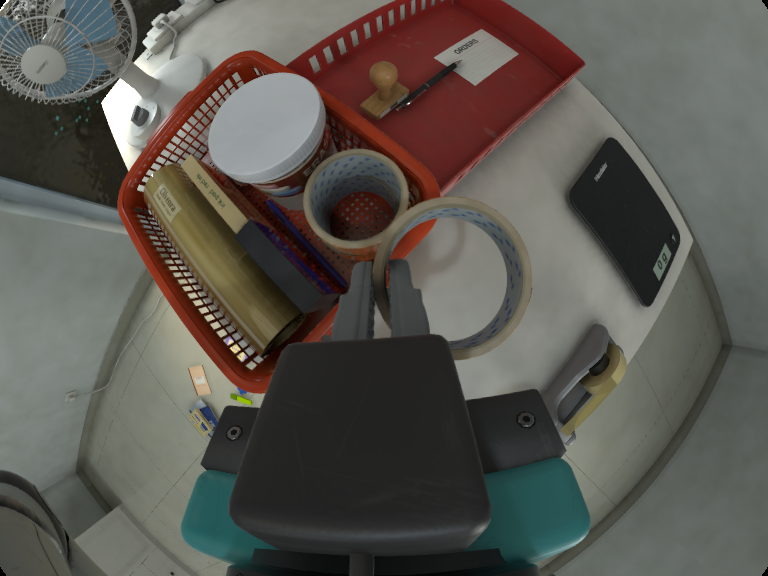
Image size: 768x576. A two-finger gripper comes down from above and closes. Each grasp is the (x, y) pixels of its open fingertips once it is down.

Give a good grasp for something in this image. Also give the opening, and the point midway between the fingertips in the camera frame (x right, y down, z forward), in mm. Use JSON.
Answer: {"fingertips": [[360, 86], [405, 75]], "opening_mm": 55, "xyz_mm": [-1, -242, 273]}

